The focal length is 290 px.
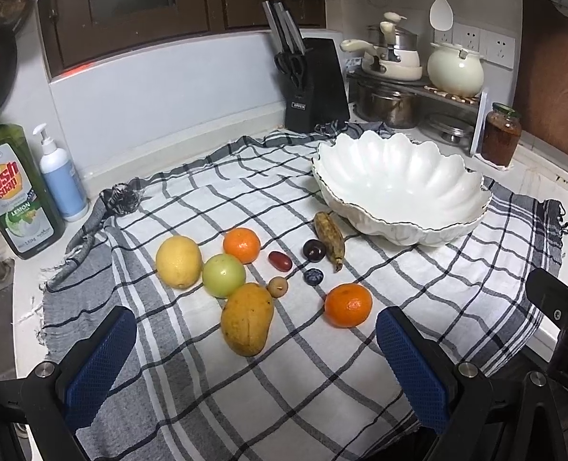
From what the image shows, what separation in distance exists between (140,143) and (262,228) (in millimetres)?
333

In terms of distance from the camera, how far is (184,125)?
570 mm

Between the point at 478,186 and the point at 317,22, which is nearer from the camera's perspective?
the point at 478,186

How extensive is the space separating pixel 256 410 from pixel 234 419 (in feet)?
0.068

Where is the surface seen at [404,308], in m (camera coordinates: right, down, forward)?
(0.135, 0.085, 0.296)

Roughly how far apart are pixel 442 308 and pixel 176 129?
0.577 metres

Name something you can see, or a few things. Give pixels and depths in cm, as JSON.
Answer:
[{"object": "white scalloped bowl", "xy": [402, 183], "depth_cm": 48.9}, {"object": "checked cloth", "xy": [260, 401], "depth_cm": 22.5}]

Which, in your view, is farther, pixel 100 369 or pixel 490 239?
pixel 490 239

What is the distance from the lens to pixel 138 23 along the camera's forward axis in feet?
1.414

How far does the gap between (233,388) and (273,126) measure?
623mm

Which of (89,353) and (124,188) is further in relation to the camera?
(124,188)

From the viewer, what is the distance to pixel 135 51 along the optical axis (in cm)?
44.6

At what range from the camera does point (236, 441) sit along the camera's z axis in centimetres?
19.5

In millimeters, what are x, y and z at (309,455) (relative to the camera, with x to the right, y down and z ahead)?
(26, 184, 187)

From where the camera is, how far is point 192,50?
48.9cm

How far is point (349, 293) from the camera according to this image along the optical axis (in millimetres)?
275

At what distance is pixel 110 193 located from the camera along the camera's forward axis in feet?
1.428

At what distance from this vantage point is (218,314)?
298mm
